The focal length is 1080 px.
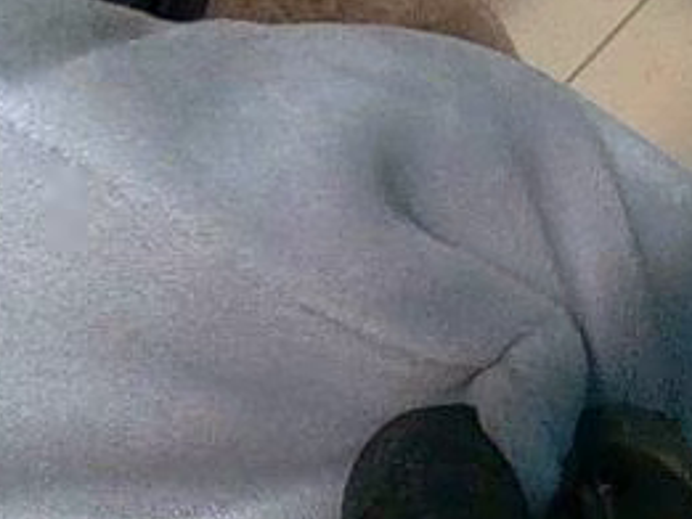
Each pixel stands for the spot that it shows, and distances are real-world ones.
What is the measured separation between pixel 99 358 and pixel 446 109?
0.122ft

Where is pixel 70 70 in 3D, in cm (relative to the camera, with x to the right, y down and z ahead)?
(-2.3, -1.6, 9.5)

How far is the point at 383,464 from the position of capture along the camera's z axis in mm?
84

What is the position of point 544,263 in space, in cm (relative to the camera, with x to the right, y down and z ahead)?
(1.8, 0.0, 9.7)

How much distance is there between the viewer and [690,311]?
4.06 inches

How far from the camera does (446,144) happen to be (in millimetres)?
97

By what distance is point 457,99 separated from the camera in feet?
0.324

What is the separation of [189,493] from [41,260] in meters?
0.023

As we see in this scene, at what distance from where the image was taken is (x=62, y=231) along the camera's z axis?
9.3 centimetres

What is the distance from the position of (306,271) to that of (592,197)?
0.030 m

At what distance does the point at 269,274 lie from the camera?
0.292ft

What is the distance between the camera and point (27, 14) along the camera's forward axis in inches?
3.87

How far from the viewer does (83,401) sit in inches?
3.67

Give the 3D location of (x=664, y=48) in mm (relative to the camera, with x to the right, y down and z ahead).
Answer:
(295, -194, 1001)

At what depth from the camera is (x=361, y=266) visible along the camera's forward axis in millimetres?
90

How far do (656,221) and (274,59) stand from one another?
0.040 metres
